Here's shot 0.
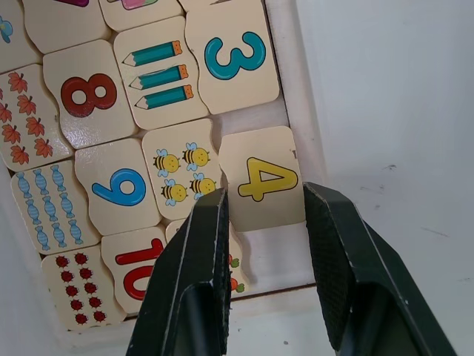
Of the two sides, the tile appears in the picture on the left.
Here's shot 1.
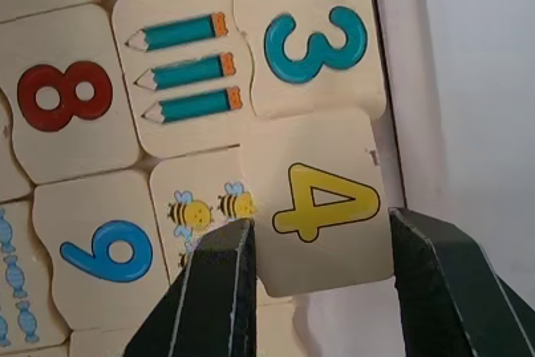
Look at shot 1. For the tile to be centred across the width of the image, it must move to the right.
